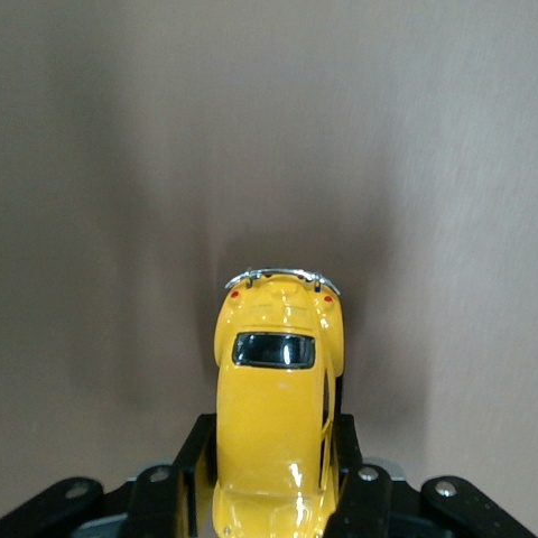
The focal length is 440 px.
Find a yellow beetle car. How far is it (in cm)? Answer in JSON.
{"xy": [279, 327], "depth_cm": 13.9}
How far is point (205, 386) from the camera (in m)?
0.175
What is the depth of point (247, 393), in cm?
13.5
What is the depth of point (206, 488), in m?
0.141
